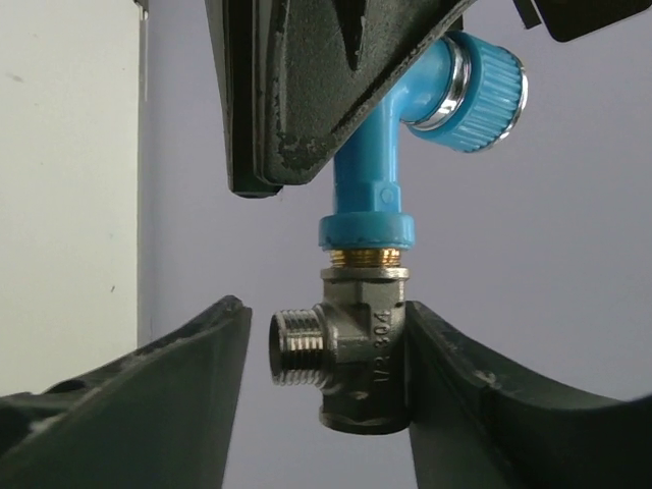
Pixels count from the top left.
Is the camera more than 100 cm away from the spot at pixel (127, 177)? Answer: nope
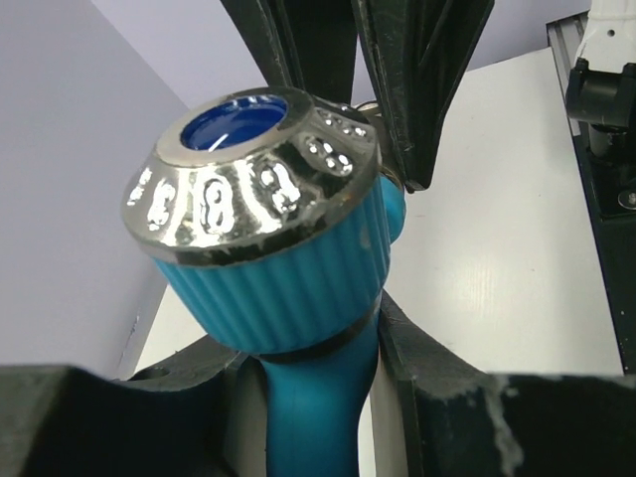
Is the camera more than 90 cm away from the spot at pixel (608, 29)? Answer: nope
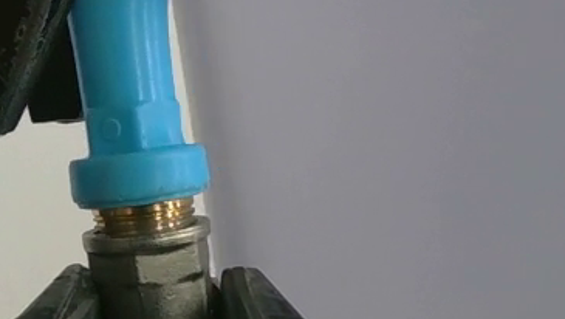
Is the camera more than 57 cm away from the spot at pixel (208, 133)? Answer: yep
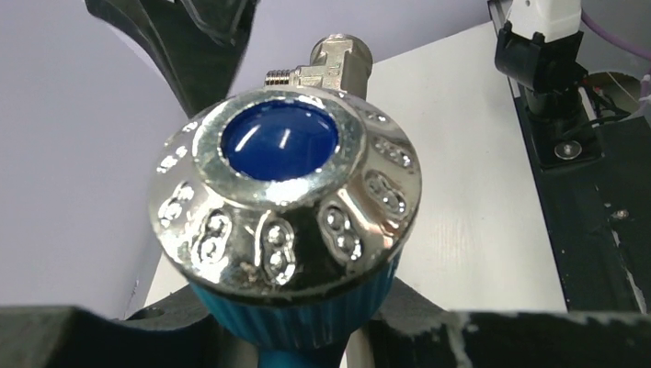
Is the camera more than 140 cm away from the spot at pixel (421, 10)? Answer: nope
